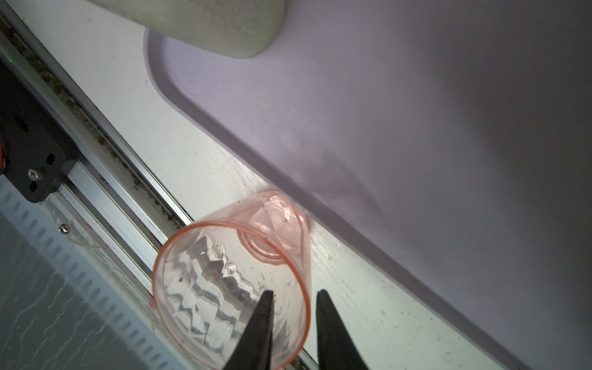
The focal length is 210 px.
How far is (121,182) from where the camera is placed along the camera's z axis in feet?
0.60

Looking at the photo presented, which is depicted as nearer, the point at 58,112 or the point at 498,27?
the point at 498,27

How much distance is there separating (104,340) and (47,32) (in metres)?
0.28

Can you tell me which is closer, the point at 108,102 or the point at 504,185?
the point at 504,185

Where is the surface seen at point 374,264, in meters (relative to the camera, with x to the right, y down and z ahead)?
(0.054, 0.053, 0.142)

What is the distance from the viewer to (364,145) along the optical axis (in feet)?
0.45

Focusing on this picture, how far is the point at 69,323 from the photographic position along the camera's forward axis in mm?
226

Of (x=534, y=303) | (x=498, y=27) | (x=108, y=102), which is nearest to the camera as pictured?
(x=498, y=27)

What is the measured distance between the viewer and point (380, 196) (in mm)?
142

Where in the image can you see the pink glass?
(233, 282)

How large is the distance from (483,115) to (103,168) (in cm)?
28.6

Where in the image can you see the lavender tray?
[416, 128]

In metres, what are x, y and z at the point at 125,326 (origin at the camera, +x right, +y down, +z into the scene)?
(-0.176, 0.141, 0.215)

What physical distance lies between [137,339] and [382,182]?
0.28 metres

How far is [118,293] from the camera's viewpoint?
0.679 feet

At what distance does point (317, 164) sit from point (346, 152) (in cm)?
2.1

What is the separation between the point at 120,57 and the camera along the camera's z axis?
0.16 m

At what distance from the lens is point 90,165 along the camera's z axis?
0.610ft

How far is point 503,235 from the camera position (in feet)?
0.44
